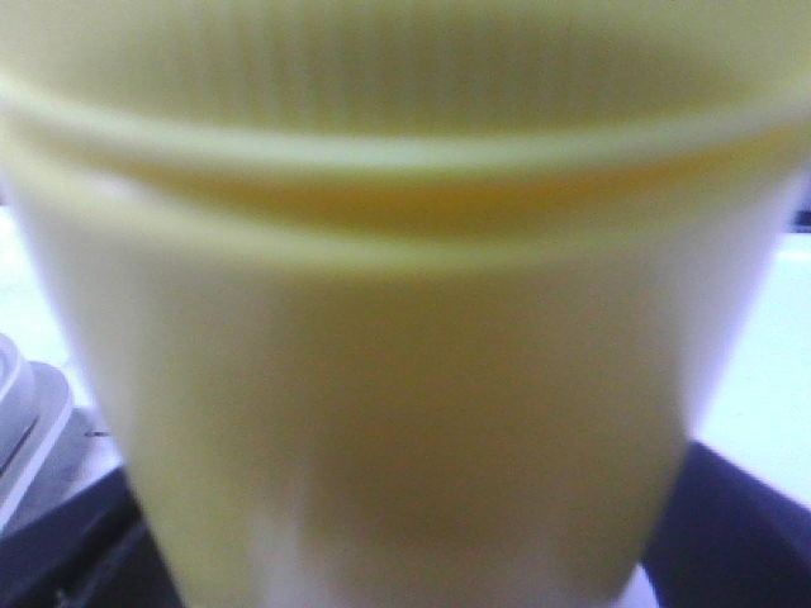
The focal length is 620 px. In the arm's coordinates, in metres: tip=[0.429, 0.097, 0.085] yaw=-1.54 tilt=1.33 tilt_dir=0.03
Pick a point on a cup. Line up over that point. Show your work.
Cup: at (401, 271)
Where the gripper would land: (417, 460)
Offset right in the image ≈ -0.004 m
Offset up in the image ≈ 0.118 m
Image right, in the arm's axes = (cos(yaw), sin(yaw)) = (cos(-1.54), sin(-1.54)) = (0.031, -1.000)
Image up, in the arm's axes = (-sin(yaw), cos(yaw)) = (1.000, 0.031)
Move = offset right × image right + offset up × image up = -0.004 × (0.031, -1.000) + 0.118 × (1.000, 0.031) = (0.118, 0.008) m
Goal = tip + move = (0.429, 0.097) + (0.118, 0.008) = (0.547, 0.105) m
Length of the move = √(0.118² + 0.008²) = 0.118 m
Lined up already (within 0.02 m)? 0.118 ≥ 0.02, so no
